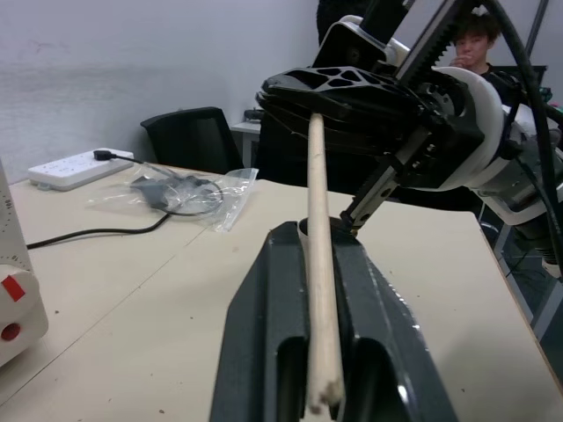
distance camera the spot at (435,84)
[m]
roughly 0.171m

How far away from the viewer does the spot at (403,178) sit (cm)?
roughly 17.7cm

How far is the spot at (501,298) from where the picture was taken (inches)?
roughly 16.3in

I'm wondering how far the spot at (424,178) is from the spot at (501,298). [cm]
roughly 33.2cm

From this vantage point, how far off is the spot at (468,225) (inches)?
roughly 23.8in

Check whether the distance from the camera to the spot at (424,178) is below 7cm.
no

